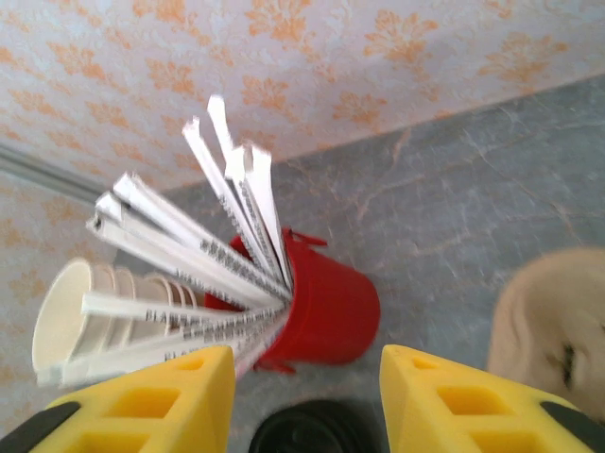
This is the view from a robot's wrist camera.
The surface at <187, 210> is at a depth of 57.0 centimetres.
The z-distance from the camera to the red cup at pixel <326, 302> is 26.2 centimetres.
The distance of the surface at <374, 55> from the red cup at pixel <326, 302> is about 20.2 centimetres.
